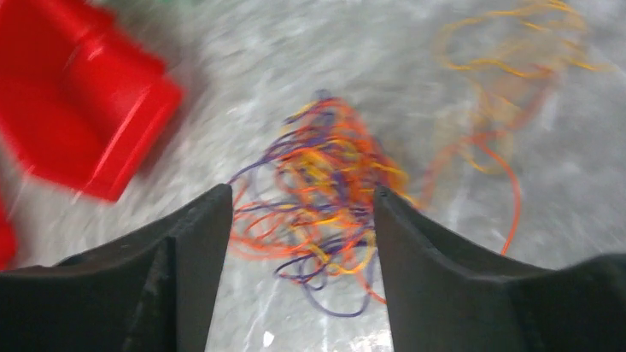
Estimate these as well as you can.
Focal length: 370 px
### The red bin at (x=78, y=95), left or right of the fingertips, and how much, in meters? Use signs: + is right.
-0.237

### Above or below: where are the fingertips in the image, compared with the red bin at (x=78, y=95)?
below

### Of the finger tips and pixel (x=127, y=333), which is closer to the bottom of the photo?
pixel (x=127, y=333)

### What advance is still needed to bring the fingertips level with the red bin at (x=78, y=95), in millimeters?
197

